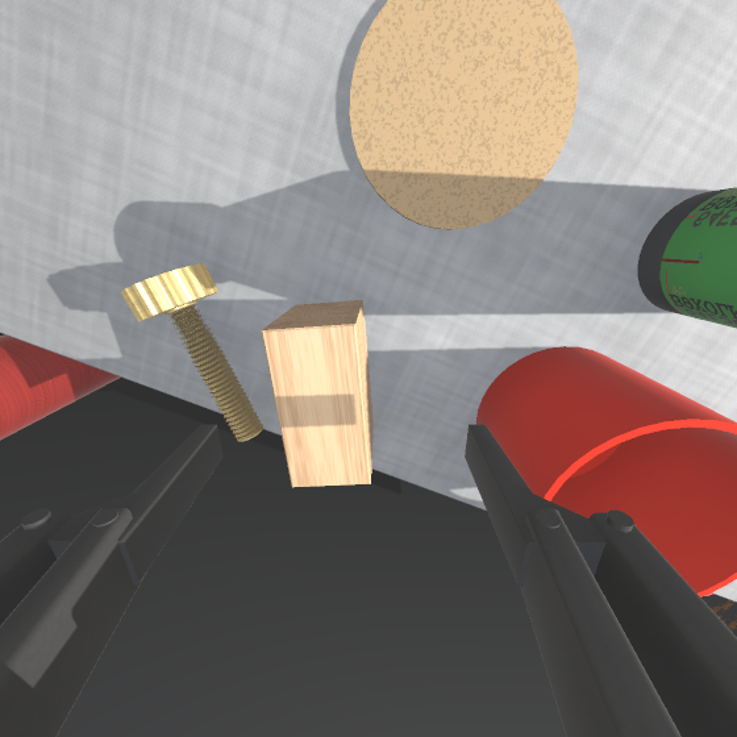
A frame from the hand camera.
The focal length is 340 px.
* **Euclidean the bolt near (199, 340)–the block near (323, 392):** 7 centimeters
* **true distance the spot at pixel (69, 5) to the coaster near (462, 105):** 17 centimeters
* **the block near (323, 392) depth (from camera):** 14 centimeters
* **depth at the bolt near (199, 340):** 17 centimeters
